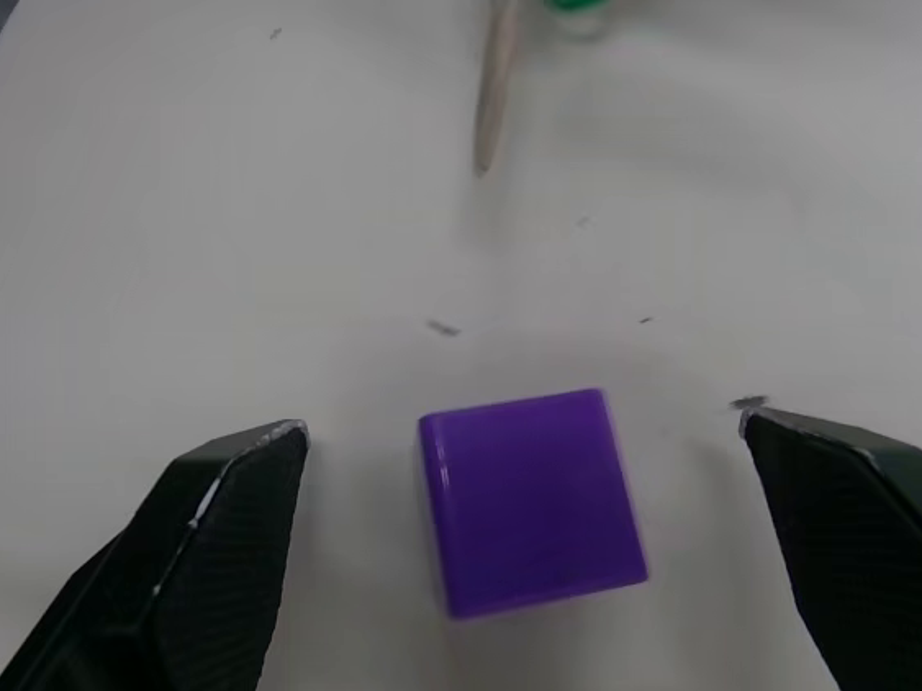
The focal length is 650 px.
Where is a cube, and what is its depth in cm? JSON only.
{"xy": [529, 500], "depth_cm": 9.1}
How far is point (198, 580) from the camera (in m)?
0.065
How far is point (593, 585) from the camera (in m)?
0.089
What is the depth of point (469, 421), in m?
0.094
